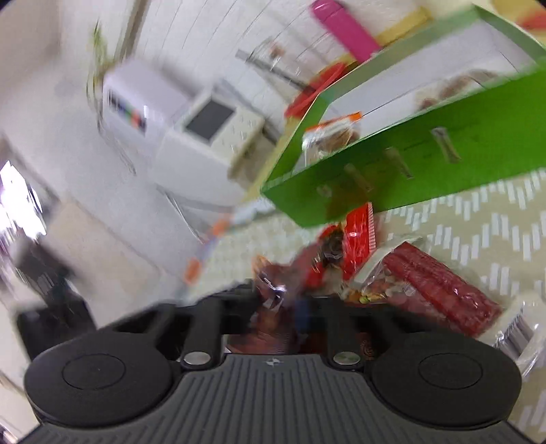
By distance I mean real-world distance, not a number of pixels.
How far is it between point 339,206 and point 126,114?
76.2 centimetres

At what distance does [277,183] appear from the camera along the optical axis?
23.4cm

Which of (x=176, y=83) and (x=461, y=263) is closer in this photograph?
(x=461, y=263)

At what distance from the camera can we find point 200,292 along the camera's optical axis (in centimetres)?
42.9

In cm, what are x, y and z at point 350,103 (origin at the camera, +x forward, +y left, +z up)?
(33.9, -11.4, 17.7)

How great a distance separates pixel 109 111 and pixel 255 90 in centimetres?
50.4

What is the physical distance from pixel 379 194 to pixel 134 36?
3.113 ft

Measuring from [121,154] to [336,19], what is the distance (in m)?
0.987

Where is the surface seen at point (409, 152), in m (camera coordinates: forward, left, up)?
(0.141, -0.085, 0.044)

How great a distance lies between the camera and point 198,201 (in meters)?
0.897

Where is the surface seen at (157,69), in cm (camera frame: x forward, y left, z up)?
(72.9, 42.3, 55.1)

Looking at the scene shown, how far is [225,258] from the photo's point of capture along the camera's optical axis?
440mm

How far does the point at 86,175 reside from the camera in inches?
33.47

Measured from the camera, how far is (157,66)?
0.715 meters

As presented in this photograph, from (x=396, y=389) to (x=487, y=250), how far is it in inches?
4.59

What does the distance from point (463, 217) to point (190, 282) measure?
790 millimetres

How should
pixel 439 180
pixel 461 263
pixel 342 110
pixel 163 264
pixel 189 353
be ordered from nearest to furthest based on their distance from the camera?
pixel 189 353
pixel 461 263
pixel 439 180
pixel 342 110
pixel 163 264

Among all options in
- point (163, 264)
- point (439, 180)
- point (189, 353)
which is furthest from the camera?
point (163, 264)

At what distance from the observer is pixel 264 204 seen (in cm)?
44.6

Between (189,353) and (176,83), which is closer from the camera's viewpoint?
(189,353)

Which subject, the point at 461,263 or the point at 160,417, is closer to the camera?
the point at 160,417

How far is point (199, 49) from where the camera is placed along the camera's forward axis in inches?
24.15

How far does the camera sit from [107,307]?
804 millimetres
